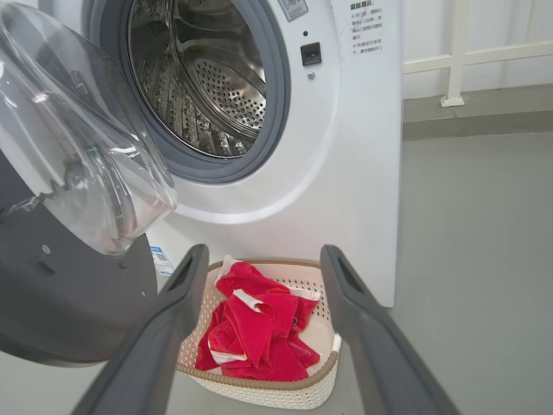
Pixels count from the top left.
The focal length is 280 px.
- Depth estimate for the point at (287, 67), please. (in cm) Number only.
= 36.5
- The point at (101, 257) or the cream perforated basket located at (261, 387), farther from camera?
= cream perforated basket located at (261, 387)
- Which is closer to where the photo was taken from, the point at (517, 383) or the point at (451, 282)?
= point at (517, 383)
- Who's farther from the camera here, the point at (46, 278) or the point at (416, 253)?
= point at (416, 253)
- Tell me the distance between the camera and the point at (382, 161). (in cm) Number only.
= 38.0
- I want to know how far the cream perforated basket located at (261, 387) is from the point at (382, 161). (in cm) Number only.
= 33.4
